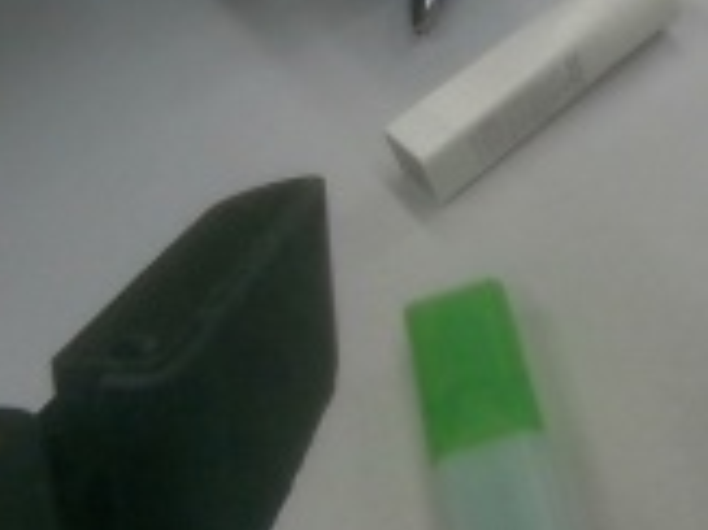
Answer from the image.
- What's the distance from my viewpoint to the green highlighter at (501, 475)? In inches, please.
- 7.3 inches
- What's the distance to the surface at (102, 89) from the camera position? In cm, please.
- 32.6 centimeters
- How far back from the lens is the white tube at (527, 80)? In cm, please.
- 24.2 centimeters
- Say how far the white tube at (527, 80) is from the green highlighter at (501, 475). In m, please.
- 0.106 meters
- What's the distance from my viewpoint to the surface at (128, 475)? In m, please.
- 0.071 meters
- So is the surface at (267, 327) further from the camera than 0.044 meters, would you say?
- yes
